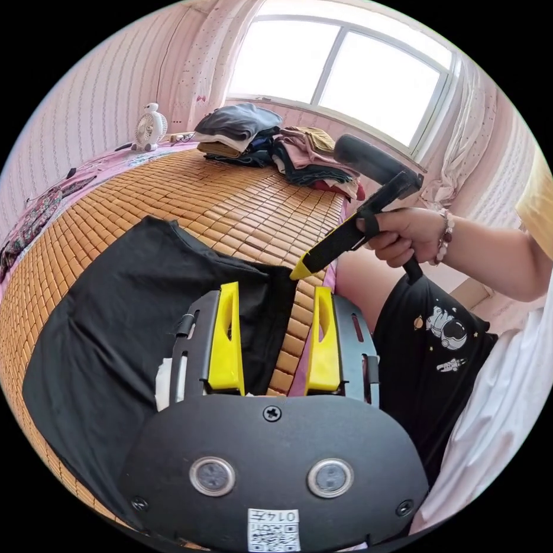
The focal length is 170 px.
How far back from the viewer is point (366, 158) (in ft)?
0.457

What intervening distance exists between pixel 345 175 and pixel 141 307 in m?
0.700

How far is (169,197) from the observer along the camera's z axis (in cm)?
35.8

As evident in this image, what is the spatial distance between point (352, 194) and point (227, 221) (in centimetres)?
54.8

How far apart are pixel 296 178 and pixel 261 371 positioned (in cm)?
57.9

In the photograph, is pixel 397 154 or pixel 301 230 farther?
pixel 397 154

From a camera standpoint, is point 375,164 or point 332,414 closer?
point 332,414

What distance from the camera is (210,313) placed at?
88 millimetres

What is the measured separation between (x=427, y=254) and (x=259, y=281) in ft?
0.717

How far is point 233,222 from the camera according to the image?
33.4 cm

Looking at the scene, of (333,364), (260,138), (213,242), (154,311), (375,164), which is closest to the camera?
(333,364)

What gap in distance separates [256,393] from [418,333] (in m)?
0.223

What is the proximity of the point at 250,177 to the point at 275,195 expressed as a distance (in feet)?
0.486

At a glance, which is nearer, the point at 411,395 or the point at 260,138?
the point at 411,395

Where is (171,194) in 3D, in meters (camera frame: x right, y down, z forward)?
(-0.281, -0.221, 0.367)

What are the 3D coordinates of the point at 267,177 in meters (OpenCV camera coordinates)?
(-0.035, -0.357, 0.544)

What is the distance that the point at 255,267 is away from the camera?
0.239m

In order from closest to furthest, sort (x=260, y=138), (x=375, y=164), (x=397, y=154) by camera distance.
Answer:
(x=375, y=164) < (x=260, y=138) < (x=397, y=154)

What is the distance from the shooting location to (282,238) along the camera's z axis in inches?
13.13

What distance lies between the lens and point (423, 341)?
0.158 metres

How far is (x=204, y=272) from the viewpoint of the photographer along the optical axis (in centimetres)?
22.5

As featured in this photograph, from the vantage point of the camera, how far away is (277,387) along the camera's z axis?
0.166m

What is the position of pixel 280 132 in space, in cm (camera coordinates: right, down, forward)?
(1.2, -61.6, 56.0)
